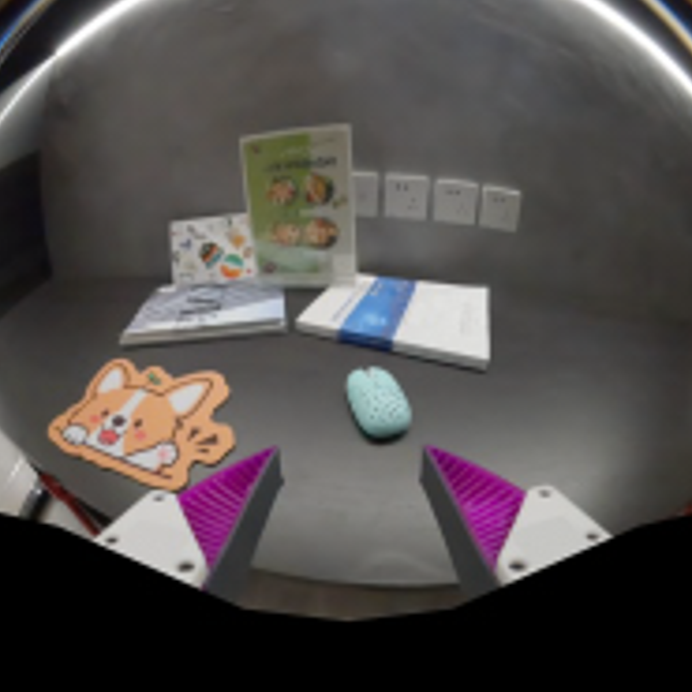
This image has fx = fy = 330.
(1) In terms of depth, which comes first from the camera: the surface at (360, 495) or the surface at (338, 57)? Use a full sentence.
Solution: Looking at the surface at (360, 495) and the surface at (338, 57), what sits nearer the lens is the surface at (360, 495).
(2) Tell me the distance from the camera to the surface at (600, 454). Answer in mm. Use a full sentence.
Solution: The distance from the camera to the surface at (600, 454) comes out to 290 mm.
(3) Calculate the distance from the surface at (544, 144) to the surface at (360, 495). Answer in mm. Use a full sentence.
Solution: The 3D distance between the surface at (544, 144) and the surface at (360, 495) comes to 716 mm.
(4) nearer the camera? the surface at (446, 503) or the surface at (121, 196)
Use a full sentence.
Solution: Looking at the surface at (446, 503) and the surface at (121, 196), what sits nearer the lens is the surface at (446, 503).
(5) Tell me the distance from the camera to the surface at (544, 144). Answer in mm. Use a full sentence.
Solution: Measured from the camera, the surface at (544, 144) is 488 mm away.
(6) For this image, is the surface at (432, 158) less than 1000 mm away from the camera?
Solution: yes
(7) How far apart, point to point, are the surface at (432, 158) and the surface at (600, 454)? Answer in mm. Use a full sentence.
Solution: The distance separating the surface at (432, 158) and the surface at (600, 454) is roughly 590 mm.
